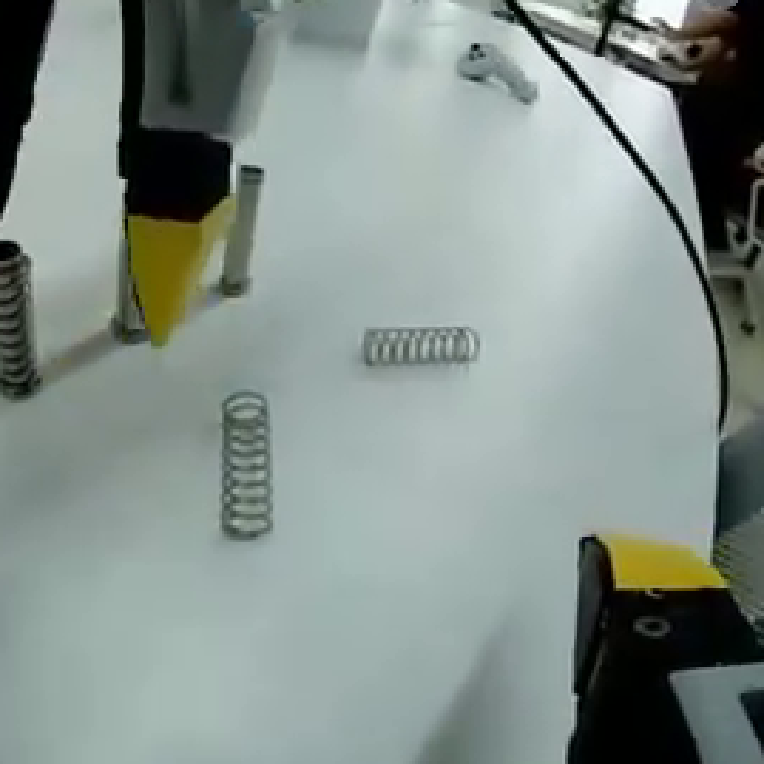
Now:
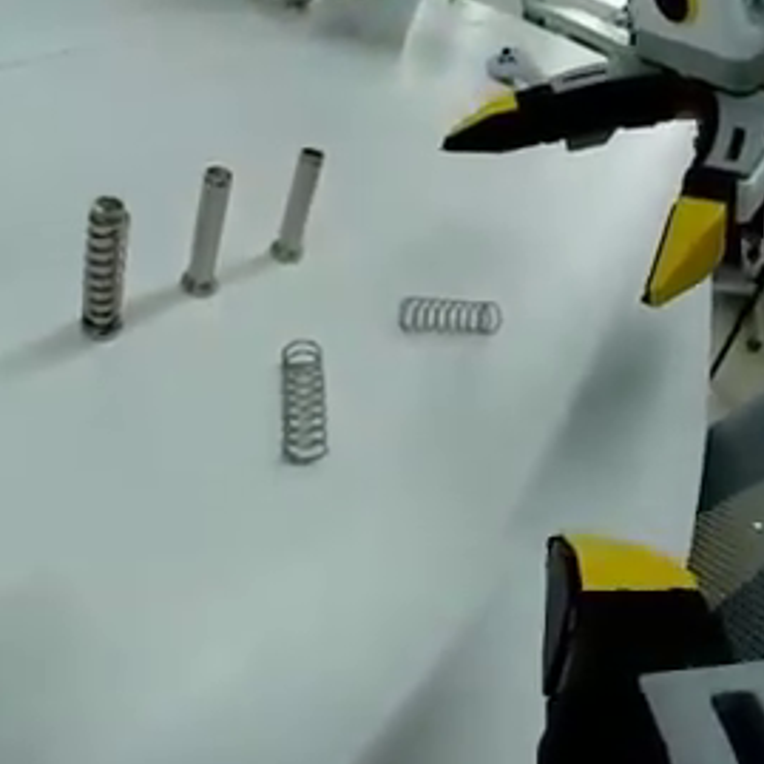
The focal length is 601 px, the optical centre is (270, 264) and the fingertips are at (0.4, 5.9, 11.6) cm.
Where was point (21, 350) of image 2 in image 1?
out of view
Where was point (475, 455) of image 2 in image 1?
[455, 511]
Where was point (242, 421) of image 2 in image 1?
[176, 492]
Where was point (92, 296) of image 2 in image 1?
[3, 353]
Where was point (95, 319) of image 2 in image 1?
[9, 378]
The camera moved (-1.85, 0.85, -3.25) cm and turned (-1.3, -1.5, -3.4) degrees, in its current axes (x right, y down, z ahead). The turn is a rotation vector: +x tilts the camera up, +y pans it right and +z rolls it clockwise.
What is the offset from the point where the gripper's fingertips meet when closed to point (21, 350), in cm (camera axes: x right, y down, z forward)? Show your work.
In image 1: out of view, so can't triangulate
Depth by eye ≈ 21.7 cm
Right of the camera ≈ -9.6 cm
Down from the camera ≈ 3.3 cm
Offset = (right, down, depth) - fingertips = (-9.6, 3.3, 21.7) - (0.4, 5.9, 11.6) = (-10.0, -2.6, 10.1) cm
Is that point where the fingertips would close? no
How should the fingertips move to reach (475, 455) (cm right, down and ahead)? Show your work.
In image 1: (455, 511)
Lens distortion: too large to triangulate
Depth by eye ≈ 22.0 cm
Right of the camera ≈ 8.1 cm
Down from the camera ≈ 7.6 cm
Offset = (right, down, depth) - fingertips = (8.1, 7.6, 22.0) - (0.4, 5.9, 11.6) = (7.7, 1.7, 10.4) cm
Is that point where the fingertips would close? no
